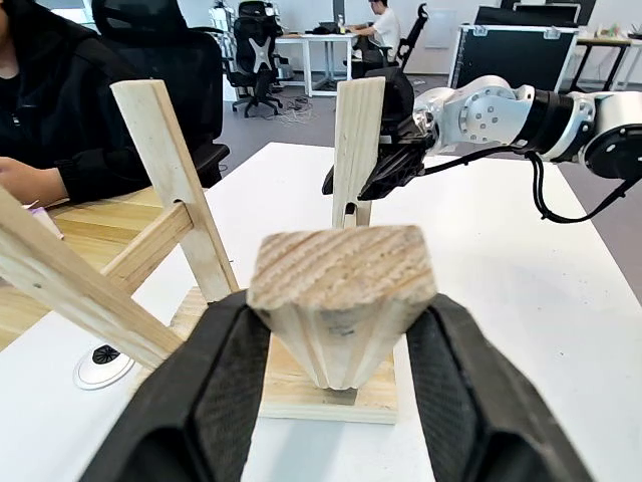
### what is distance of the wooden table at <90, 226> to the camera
0.543 m.

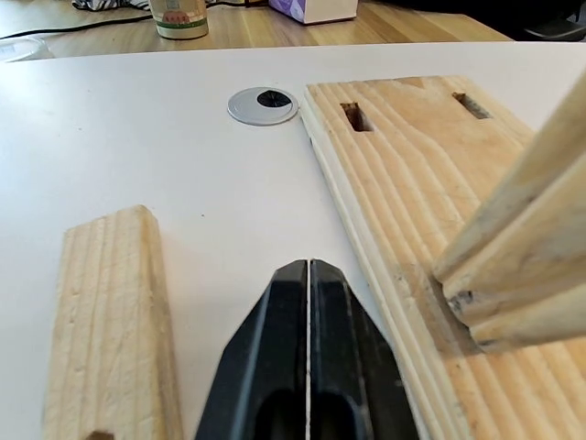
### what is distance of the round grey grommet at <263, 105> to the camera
0.243 m.

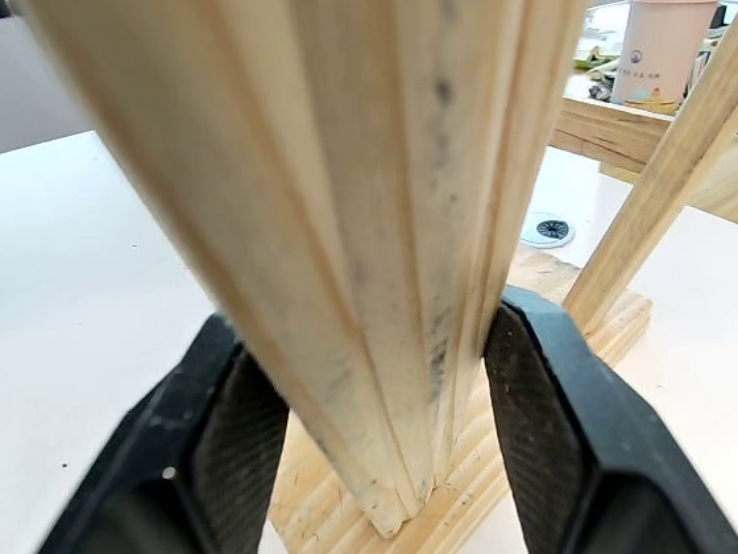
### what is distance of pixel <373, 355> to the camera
0.064 m.

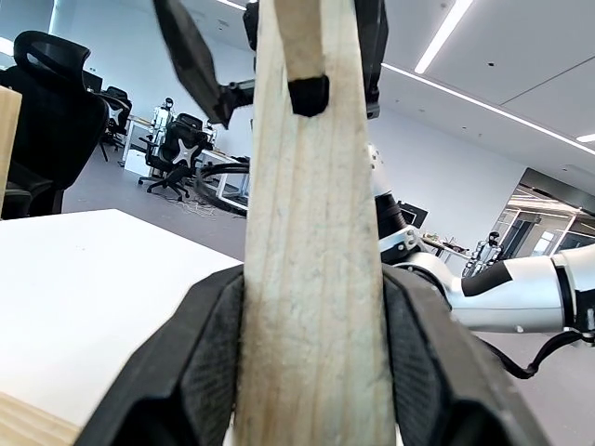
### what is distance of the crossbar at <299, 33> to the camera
0.075 m.

